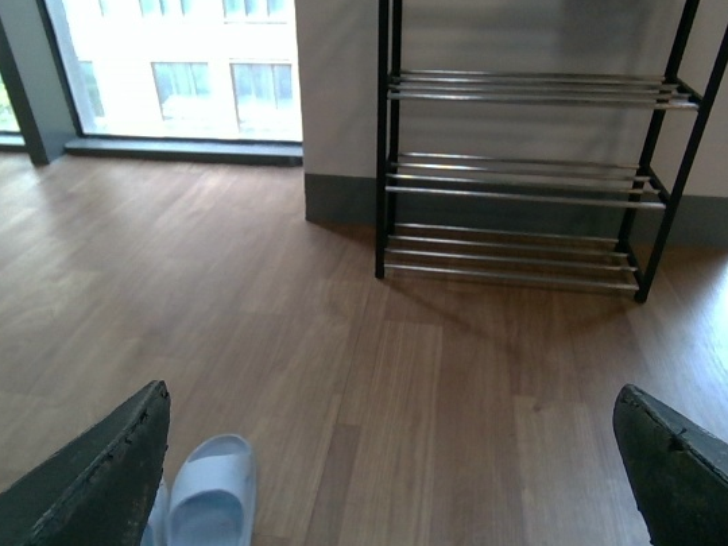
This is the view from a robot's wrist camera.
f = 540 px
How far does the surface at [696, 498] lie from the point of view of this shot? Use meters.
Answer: 0.079 m
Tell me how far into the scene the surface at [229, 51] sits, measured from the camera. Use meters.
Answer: 1.687 m
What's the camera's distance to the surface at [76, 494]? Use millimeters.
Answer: 68 mm
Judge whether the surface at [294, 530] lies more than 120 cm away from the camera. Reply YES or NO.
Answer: NO
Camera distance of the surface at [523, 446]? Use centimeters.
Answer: 71.5 cm
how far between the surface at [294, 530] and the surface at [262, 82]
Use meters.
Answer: 1.460 m
